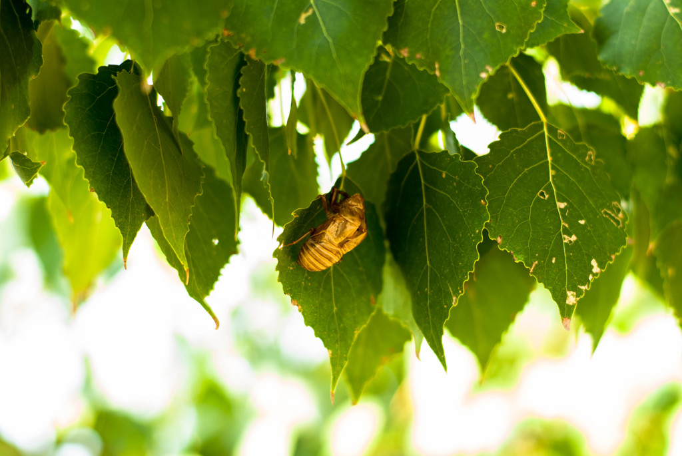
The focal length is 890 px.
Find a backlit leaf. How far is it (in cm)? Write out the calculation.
Location: (435, 233)
Edges: (435, 153), (444, 366)
Apparent size = √((444 - 435)² + (366 - 153)²) = 213 px
Real size ≈ 6.0 cm
Depth = focal length × real size / apparent size = 890 × 6.0 / 213 = 25.1 cm
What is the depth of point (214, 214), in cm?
27.8
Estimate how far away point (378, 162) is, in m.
0.30
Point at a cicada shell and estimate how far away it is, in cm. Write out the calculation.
Location: (334, 232)
Edges: (308, 269), (361, 196)
Apparent size = √((361 - 308)² + (269 - 196)²) = 90 px
Real size ≈ 2.6 cm
Depth = focal length × real size / apparent size = 890 × 2.6 / 90 = 25.7 cm
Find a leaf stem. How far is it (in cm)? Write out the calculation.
Location: (528, 93)
Edges: (509, 62), (546, 122)
Apparent size = √((546 - 509)² + (122 - 62)²) = 70 px
Real size ≈ 2.3 cm
Depth = focal length × real size / apparent size = 890 × 2.3 / 70 = 29.2 cm
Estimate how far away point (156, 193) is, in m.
0.23
